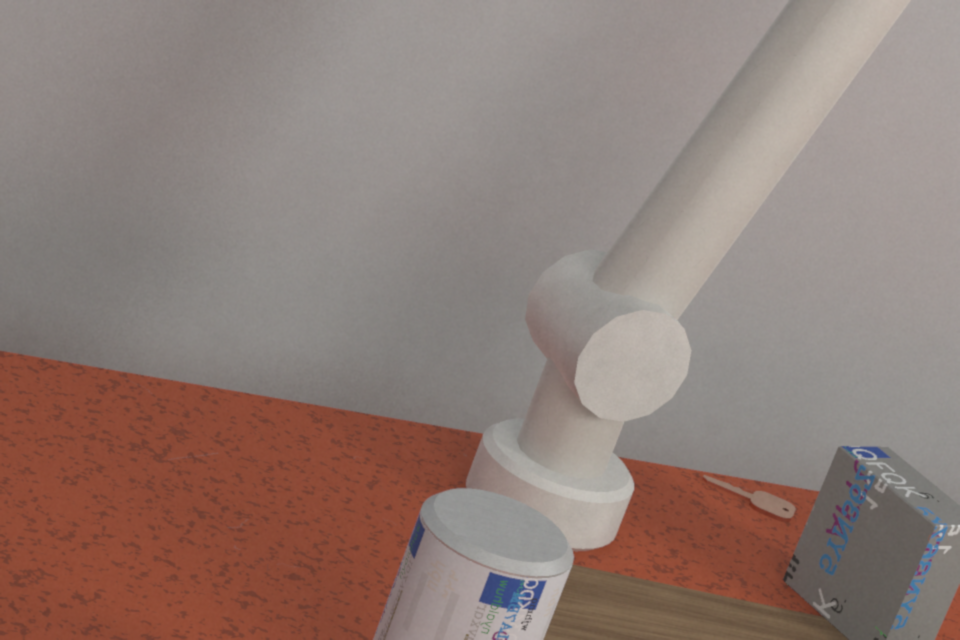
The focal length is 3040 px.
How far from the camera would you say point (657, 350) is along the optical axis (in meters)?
1.50

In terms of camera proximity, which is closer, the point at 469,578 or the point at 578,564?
the point at 469,578

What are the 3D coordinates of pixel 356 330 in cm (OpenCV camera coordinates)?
(-7.2, 0.6, 176.3)

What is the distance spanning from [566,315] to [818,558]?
0.19m

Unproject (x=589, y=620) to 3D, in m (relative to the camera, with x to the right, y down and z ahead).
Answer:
(0.053, 0.146, 1.472)

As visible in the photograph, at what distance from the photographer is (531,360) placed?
1.81 meters

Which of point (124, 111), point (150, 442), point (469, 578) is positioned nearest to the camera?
point (469, 578)

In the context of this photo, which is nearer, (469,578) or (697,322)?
(469,578)

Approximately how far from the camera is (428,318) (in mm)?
1773

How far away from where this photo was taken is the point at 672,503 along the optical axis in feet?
5.37

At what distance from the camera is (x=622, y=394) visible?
150.8 centimetres

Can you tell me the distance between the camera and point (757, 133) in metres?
1.48

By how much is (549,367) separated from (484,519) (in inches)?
11.55

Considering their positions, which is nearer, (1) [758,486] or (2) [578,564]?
(2) [578,564]

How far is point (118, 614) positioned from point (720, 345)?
1.992 feet

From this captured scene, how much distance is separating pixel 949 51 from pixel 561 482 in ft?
1.41

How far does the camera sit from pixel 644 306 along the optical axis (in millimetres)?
1494

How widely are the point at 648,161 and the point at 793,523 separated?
9.43 inches

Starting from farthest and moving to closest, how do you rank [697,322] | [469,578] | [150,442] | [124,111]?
[697,322] → [124,111] → [150,442] → [469,578]

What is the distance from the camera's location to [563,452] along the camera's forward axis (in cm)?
152.9

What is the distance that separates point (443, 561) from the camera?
122.2 cm

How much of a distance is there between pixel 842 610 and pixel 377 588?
26.4 cm

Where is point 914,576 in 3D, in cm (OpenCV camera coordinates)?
(21.7, 12.8, 151.5)
